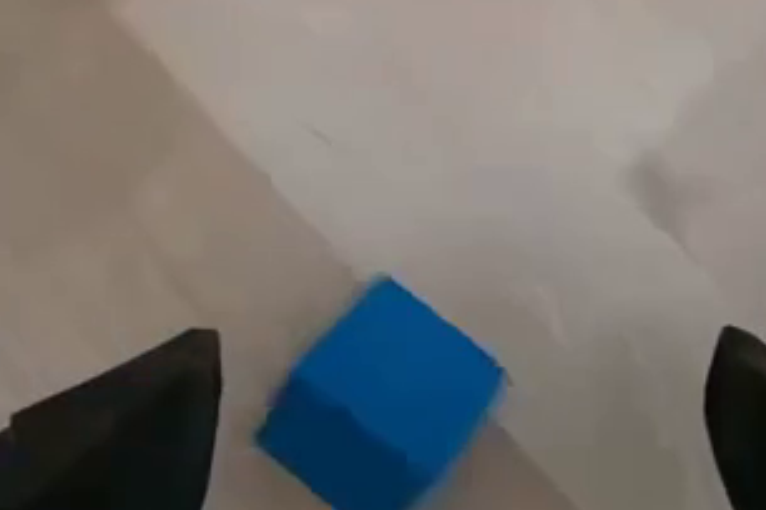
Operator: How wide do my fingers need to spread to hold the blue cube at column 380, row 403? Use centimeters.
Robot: 3.3
